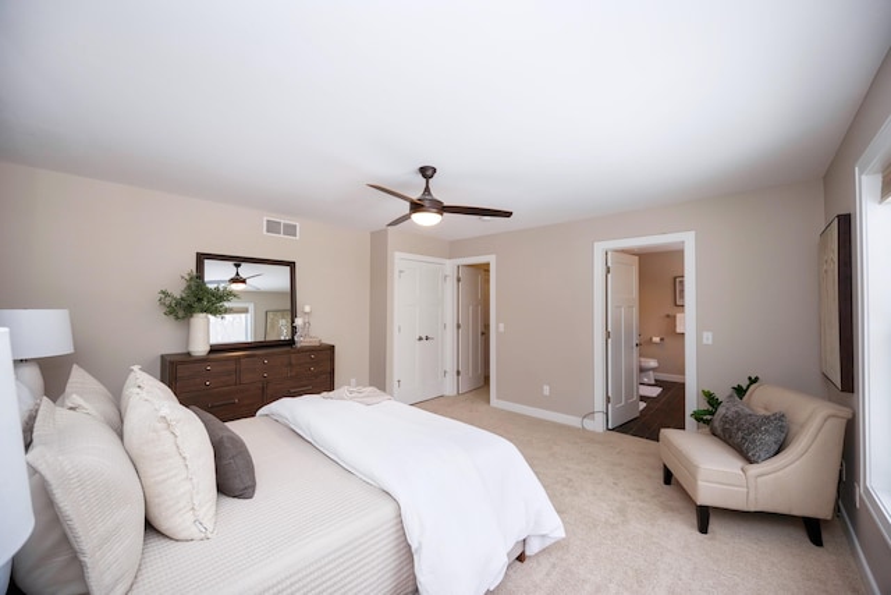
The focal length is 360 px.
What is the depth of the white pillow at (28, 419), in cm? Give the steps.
Opposite edges: (18, 380), (26, 450)
True span ≈ 24.1 cm
Span in pixels = sqrt((26 - 18)^2 + (450 - 380)^2) = 70 px
Distance from the camera = focal length * true span / span in pixels = 360 * 24.1 / 70 = 123.9 cm
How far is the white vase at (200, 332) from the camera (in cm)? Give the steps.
Opposite edges: (199, 313), (199, 356)
True span ≈ 39.2 cm
Span in pixels = 356 - 313 = 43 px
Distance from the camera = focal length * true span / span in pixels = 360 * 39.2 / 43 = 328.2 cm
